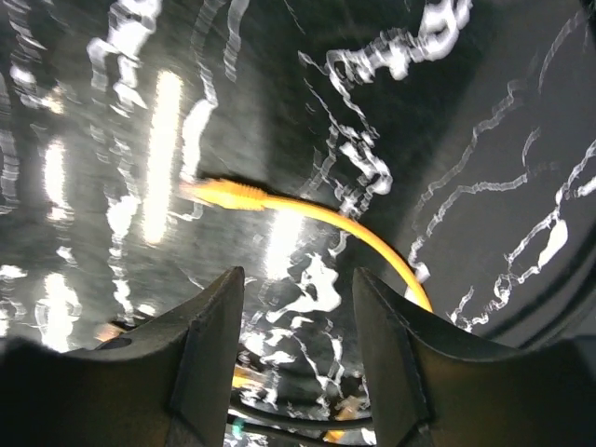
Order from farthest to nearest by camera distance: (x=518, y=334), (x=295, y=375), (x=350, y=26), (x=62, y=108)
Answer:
1. (x=295, y=375)
2. (x=518, y=334)
3. (x=62, y=108)
4. (x=350, y=26)

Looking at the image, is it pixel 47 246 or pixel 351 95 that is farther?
pixel 47 246

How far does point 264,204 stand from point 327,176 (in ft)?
0.119

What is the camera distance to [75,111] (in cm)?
19.0

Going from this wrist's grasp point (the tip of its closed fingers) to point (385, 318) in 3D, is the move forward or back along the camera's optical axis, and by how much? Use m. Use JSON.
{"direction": "back", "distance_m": 0.057}

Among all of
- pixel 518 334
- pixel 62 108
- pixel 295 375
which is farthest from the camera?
pixel 295 375

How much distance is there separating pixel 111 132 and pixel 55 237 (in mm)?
83

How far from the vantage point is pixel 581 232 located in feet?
0.616

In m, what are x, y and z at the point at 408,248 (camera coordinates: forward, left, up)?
(0.202, -0.059, -0.011)

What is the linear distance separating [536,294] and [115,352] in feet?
0.720

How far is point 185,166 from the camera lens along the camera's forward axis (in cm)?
19.6

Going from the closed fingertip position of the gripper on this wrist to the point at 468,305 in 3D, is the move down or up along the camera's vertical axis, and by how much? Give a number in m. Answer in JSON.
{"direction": "down", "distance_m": 0.027}

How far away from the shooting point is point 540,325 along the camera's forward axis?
21.4 centimetres

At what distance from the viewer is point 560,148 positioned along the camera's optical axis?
0.172m

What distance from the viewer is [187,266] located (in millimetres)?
224

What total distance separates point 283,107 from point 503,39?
0.101 meters

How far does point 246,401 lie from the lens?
0.269 m

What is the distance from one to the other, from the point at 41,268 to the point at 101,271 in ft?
0.140

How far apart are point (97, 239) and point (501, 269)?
0.782 ft

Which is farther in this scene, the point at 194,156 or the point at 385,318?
the point at 194,156

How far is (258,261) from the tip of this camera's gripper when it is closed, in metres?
0.071

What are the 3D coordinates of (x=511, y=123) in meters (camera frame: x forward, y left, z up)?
(0.170, -0.099, 0.049)

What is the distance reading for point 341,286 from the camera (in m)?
0.217

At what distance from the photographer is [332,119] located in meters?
0.178

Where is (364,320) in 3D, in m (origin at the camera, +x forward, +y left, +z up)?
(0.122, -0.021, -0.031)

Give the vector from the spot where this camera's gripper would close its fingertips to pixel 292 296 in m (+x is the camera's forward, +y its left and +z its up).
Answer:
(0.076, 0.004, -0.023)

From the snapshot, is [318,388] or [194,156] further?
[318,388]
